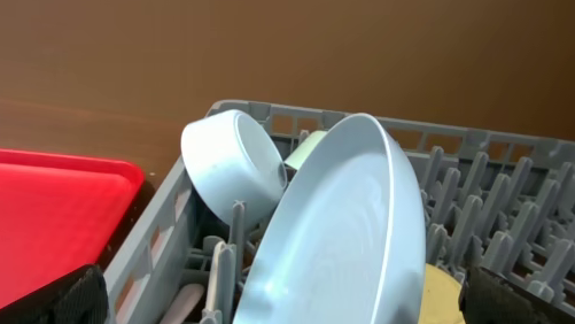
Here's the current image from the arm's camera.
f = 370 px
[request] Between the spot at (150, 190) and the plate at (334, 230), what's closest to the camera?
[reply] plate at (334, 230)
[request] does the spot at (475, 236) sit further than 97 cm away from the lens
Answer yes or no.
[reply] No
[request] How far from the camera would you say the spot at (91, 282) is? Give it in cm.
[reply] 8.8
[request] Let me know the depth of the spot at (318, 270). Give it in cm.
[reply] 23.3
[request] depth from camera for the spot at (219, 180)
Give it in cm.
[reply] 31.3
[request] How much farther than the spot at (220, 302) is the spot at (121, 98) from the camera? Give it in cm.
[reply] 35.9
